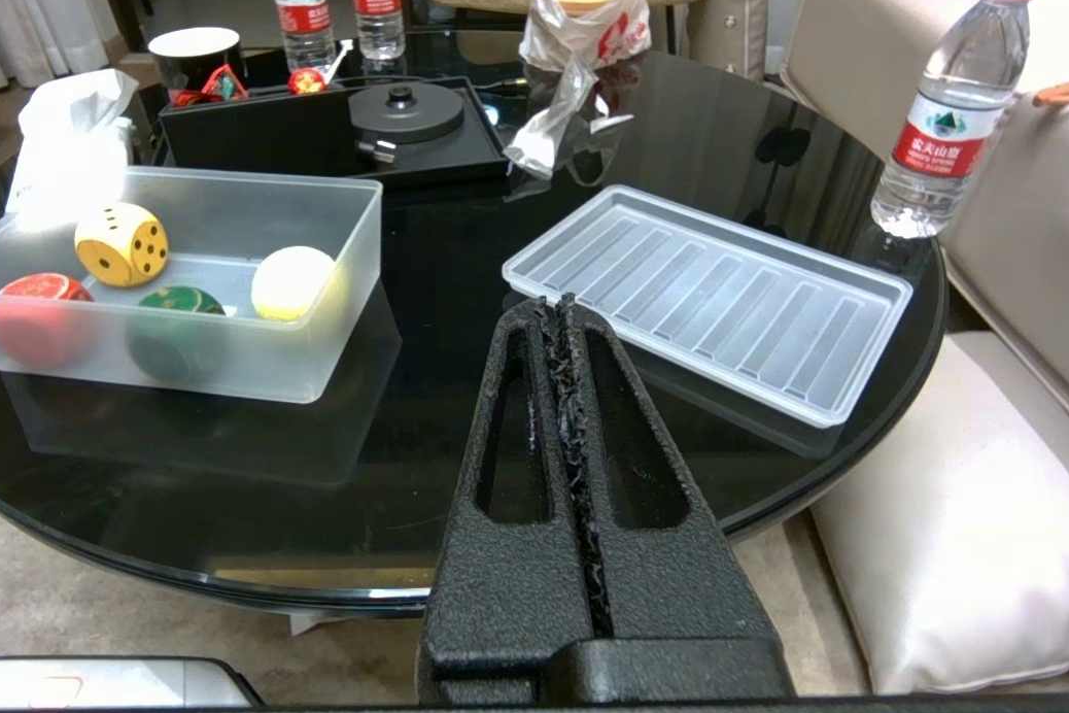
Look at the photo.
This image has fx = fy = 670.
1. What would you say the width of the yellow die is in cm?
6.4
